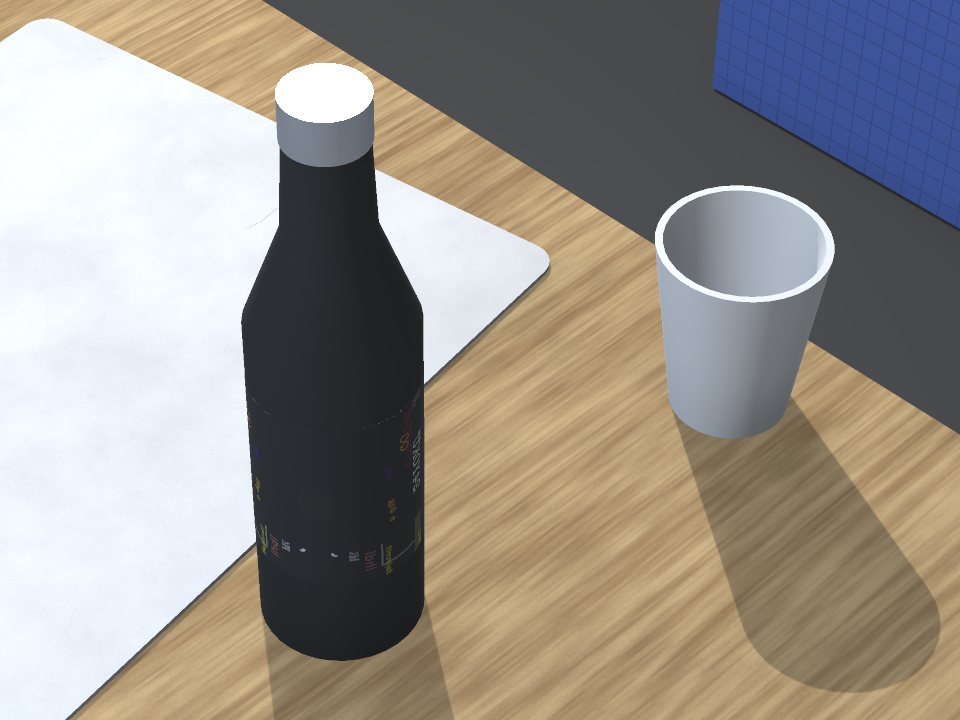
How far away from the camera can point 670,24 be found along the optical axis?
2531mm

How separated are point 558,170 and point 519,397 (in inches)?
53.42

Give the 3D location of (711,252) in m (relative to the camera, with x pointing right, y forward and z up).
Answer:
(0.090, 1.004, 0.042)

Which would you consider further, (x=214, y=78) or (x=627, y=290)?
(x=214, y=78)

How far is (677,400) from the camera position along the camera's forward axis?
39.60 inches

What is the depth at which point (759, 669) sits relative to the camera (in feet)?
3.018

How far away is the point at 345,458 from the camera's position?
2.790 ft

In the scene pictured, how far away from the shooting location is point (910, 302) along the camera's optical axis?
2.236 meters

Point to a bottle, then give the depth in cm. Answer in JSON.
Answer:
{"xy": [334, 388], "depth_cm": 82.8}

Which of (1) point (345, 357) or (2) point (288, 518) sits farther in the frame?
(2) point (288, 518)

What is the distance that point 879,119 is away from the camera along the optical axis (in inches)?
90.88

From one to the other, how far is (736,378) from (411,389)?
0.174 meters

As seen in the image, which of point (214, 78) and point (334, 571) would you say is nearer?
point (334, 571)

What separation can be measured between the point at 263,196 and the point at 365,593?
262 mm

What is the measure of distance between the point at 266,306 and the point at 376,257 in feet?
0.131

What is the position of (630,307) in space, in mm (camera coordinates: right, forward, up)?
(62, 1060, 22)

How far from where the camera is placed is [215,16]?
47.43 inches

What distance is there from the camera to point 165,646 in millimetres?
924
